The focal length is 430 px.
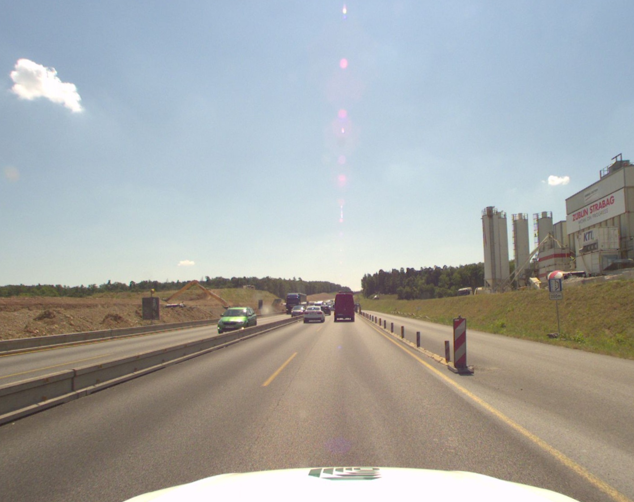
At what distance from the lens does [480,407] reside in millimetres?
5997

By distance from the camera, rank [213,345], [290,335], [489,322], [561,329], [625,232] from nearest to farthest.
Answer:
[213,345] < [561,329] < [290,335] < [489,322] < [625,232]

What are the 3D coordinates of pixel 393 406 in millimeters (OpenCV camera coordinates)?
(1157, 2302, 6230)

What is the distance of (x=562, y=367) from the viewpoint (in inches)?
388

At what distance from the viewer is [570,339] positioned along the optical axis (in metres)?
17.6

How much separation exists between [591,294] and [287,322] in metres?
21.3

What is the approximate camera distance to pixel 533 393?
698 centimetres

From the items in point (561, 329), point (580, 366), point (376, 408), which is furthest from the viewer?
point (561, 329)

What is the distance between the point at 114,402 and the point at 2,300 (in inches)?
2318

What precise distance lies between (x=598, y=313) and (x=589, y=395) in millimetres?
16699

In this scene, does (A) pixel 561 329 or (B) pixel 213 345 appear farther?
(A) pixel 561 329

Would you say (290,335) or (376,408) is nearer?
(376,408)

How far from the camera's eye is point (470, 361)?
11.0 metres

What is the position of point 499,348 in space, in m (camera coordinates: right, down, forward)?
(6.25, 3.29, 14.19)

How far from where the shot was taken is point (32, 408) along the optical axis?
20.8 ft

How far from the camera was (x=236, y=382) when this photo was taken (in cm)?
860

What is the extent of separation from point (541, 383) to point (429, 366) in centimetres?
286

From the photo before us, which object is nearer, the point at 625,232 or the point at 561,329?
the point at 561,329

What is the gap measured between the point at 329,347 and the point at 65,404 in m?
9.80

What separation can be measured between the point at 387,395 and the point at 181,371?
18.1 ft

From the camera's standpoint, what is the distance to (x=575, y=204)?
66.6 meters

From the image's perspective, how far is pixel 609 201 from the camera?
56909 mm

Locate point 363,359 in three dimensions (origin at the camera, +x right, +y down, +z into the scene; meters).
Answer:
(1.36, 3.04, 11.95)
